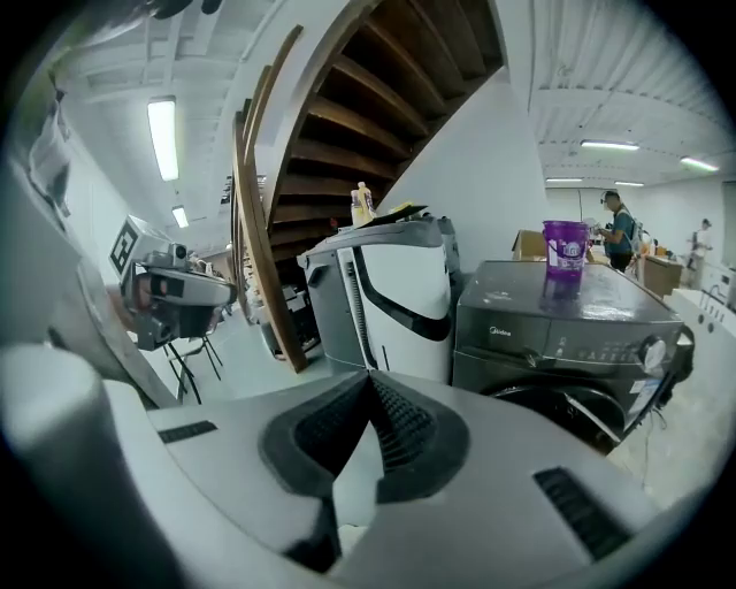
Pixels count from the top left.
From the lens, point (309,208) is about 4.7 ft away.
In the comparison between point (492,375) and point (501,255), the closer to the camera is point (492,375).
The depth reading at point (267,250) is 4.1 ft.
